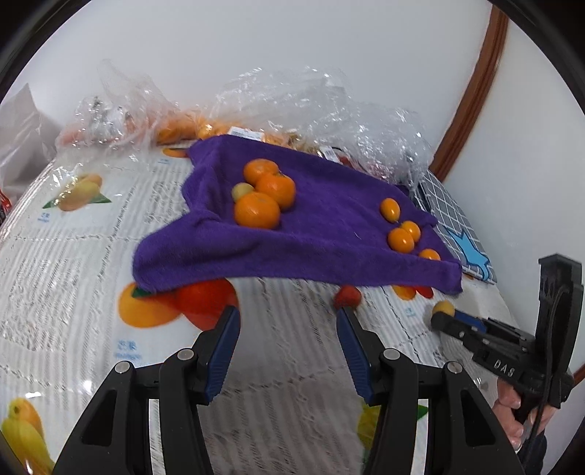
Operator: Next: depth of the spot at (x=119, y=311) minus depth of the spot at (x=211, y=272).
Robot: -1.7 inches
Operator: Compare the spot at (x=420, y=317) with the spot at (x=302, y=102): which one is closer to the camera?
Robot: the spot at (x=420, y=317)
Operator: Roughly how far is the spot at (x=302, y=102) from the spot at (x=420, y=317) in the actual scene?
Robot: 16.3 inches
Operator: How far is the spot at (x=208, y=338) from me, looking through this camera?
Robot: 3.3 inches
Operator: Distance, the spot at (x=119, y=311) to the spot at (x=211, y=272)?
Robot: 2.8 inches
